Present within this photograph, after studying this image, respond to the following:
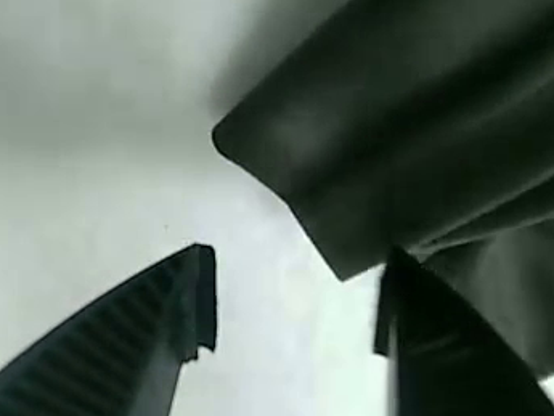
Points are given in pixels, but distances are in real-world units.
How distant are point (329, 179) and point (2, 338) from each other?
0.318ft

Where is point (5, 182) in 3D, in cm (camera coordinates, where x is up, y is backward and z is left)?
(0.6, -15.5, 5.9)

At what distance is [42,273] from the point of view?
0.171 meters

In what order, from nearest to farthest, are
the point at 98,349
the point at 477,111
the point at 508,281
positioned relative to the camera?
1. the point at 98,349
2. the point at 477,111
3. the point at 508,281

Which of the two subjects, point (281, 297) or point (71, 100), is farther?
point (281, 297)

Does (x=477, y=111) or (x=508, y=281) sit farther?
(x=508, y=281)

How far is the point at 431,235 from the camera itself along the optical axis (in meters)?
0.145

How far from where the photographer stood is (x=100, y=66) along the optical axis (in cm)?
14.0

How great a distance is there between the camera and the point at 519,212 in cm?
14.5

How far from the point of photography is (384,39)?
12.8 cm

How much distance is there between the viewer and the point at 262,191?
0.518ft

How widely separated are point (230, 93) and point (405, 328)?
5.9cm

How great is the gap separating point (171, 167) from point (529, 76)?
72 mm

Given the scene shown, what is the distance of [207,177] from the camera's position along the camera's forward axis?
6.13 inches

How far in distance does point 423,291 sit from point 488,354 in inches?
0.72

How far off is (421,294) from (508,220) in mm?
36

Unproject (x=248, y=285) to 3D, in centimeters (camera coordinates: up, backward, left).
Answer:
(-1.8, -17.4, 0.7)

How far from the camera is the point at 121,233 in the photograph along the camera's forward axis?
165 mm

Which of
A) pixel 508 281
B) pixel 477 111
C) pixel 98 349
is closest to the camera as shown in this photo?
pixel 98 349

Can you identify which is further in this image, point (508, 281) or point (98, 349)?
point (508, 281)

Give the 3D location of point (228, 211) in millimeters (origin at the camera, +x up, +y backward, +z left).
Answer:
(-1, -161, 11)

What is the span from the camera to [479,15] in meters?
0.123

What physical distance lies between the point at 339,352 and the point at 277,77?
81 mm
